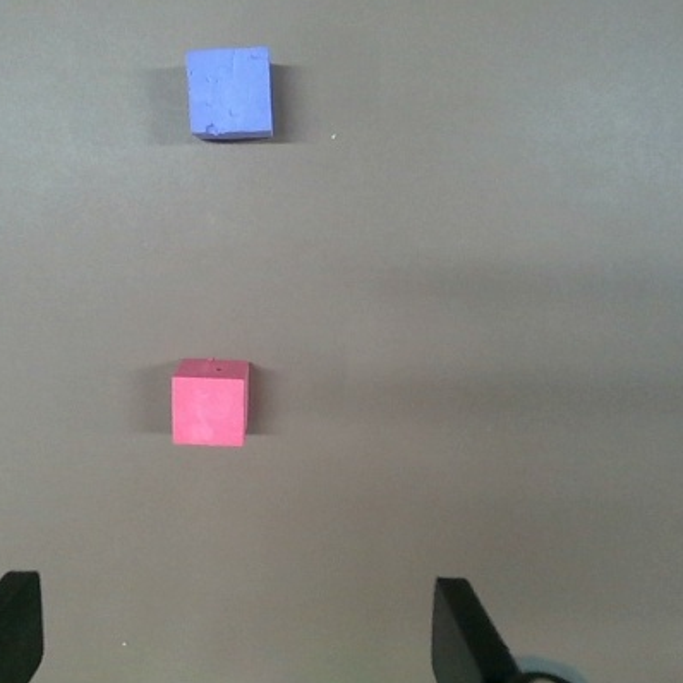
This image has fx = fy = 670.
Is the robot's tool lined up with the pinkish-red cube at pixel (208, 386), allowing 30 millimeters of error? Nope.
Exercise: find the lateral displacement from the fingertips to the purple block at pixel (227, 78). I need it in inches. Left: 1.1 inches.
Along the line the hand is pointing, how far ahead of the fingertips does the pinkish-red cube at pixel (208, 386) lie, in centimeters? Approx. 38.5 centimeters.
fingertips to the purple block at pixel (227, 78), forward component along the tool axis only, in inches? Approx. 13.6 inches.
